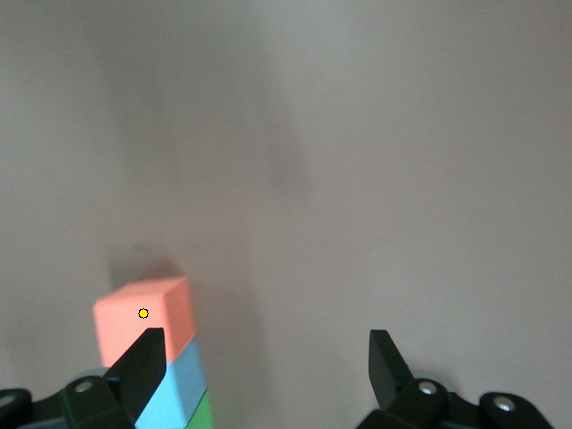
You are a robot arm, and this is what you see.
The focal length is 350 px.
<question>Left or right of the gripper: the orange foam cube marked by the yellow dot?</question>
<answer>left</answer>
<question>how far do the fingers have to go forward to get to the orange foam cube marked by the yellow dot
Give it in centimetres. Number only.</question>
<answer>12.2</answer>
